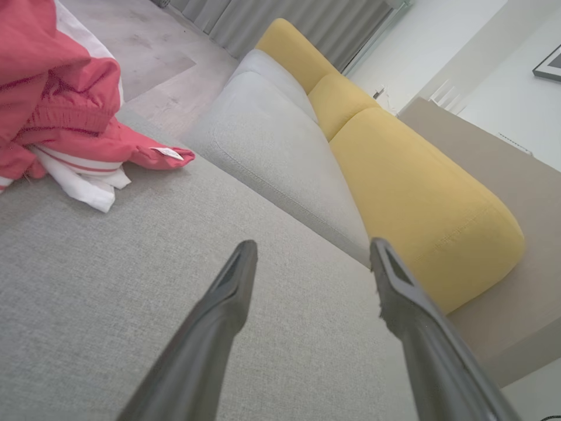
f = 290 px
So how much further back is the surface at [377, 142] than the surface at [28, 355], then?
[A] 107.4 centimetres
[B] 196.8 centimetres
Answer: A
Which one is closer up, the surface at [414, 164] or the garment at pixel [20, 99]?
[A] the surface at [414, 164]
[B] the garment at pixel [20, 99]
Answer: B
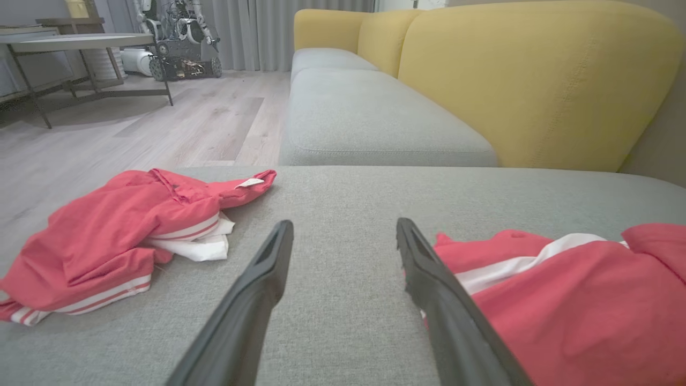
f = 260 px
So how much further back is the surface at [382, 163] than the garment at pixel [563, 289], then?
[A] 15.6 centimetres
[B] 44.4 centimetres
[C] 26.3 centimetres
[D] 9.3 centimetres
Answer: B
Which one is closer up, the surface at [210, 44] or the surface at [87, 364]?
[A] the surface at [210, 44]
[B] the surface at [87, 364]
Answer: B
